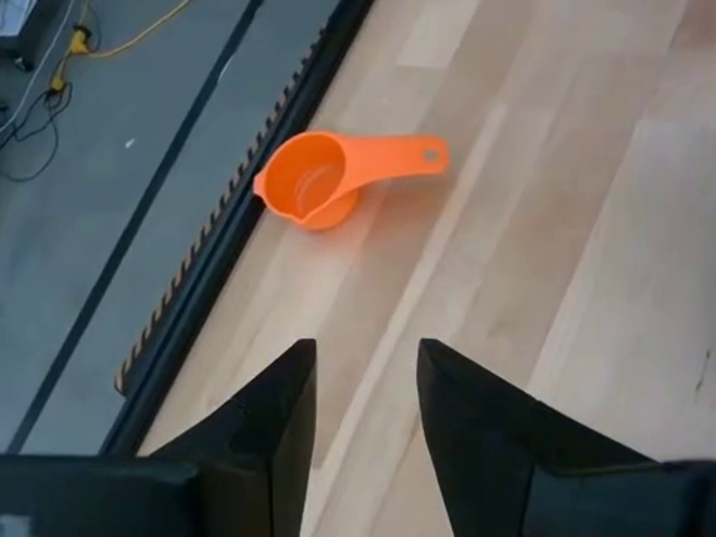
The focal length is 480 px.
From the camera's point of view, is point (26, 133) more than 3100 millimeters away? No
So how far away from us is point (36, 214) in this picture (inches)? Around 79 inches.
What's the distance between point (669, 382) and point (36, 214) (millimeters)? I get 2375 millimeters.
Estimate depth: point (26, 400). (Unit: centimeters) The camera is 164 centimeters from point (26, 400).
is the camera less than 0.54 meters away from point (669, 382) Yes
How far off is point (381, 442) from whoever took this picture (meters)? It's about 0.31 meters away.
